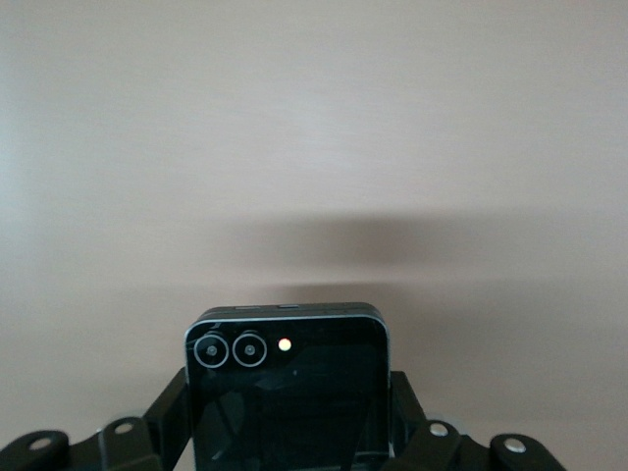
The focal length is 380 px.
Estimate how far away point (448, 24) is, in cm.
20.2
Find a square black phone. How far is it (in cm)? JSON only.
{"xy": [288, 380], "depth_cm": 13.4}
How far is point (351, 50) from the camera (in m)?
0.208
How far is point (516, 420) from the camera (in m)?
0.232
